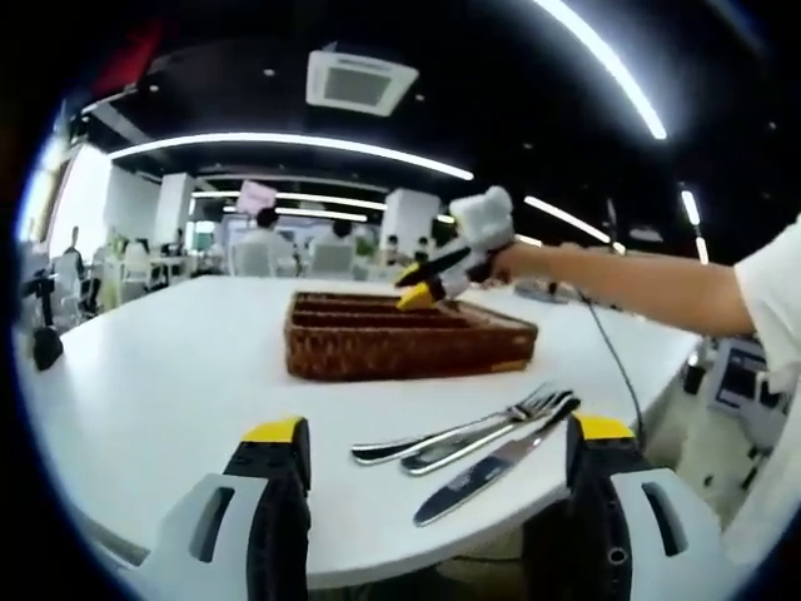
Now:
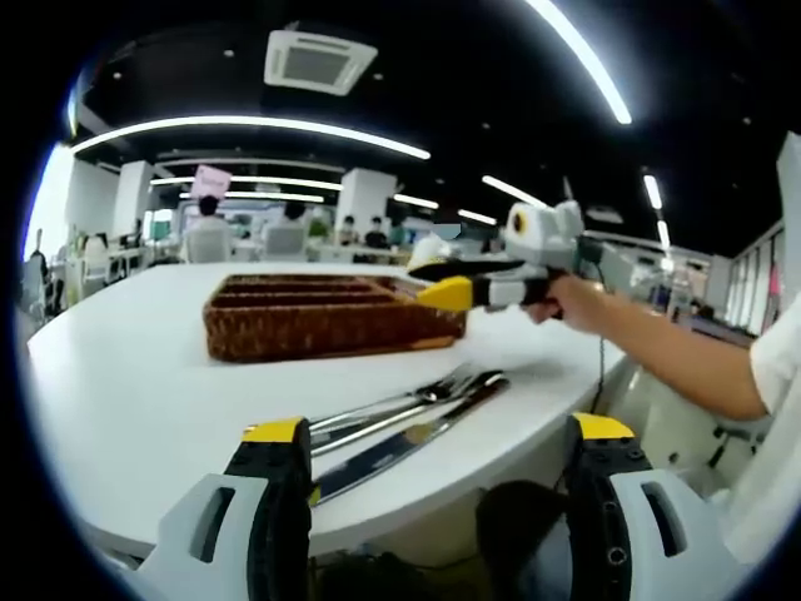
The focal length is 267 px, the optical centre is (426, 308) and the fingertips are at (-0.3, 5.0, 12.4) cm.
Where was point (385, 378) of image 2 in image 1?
[472, 399]
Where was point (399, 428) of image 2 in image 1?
[498, 445]
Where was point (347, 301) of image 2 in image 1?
[428, 324]
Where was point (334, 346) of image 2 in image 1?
[420, 368]
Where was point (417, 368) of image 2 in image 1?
[498, 390]
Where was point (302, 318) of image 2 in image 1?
[390, 340]
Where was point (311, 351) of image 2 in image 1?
[396, 372]
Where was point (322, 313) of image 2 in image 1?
[410, 336]
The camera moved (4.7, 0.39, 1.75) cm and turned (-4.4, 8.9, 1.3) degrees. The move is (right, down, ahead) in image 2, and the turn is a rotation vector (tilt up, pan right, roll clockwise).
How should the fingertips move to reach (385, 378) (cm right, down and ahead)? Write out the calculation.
Same point in image 1: (472, 399)
Lens distortion: too large to triangulate
Depth ≈ 24.3 cm
Right of the camera = (x − centre x) × depth / focal length = (385 − 426) × 24.3 / 267 = -3.7 cm
Down from the camera = (y − centre y) × depth / focal length = (378 − 308) × 24.3 / 267 = 6.4 cm
From the fingertips = (right, down, depth) − fingertips = (-3.7, 6.4, 24.3) − (-0.3, 5.0, 12.4) = (-3.4, 1.4, 11.9) cm
Would closing now pinch that exact spot? no
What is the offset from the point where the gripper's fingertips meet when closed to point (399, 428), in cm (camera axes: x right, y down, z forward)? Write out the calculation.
Same point in image 1: (498, 445)
Lens distortion: too large to triangulate
Depth ≈ 17.3 cm
Right of the camera ≈ -1.9 cm
Down from the camera ≈ 8.4 cm
From the fingertips = (right, down, depth) − fingertips = (-1.9, 8.4, 17.3) − (-0.3, 5.0, 12.4) = (-1.6, 3.4, 4.9) cm
Would closing now pinch that exact spot? no
